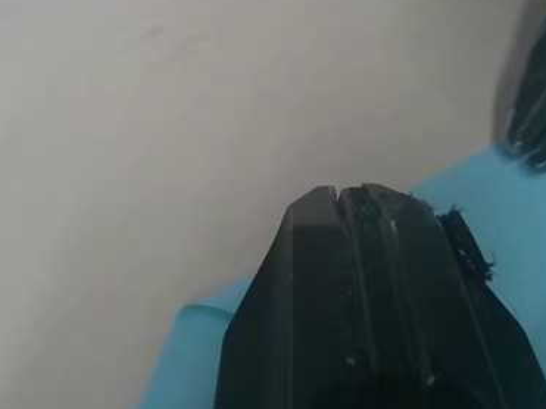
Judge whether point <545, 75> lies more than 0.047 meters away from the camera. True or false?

true

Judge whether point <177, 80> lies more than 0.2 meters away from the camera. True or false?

false

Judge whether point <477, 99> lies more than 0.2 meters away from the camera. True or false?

false

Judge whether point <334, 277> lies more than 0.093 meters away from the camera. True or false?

false

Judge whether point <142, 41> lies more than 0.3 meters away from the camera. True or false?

false

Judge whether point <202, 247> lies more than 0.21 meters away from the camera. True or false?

false

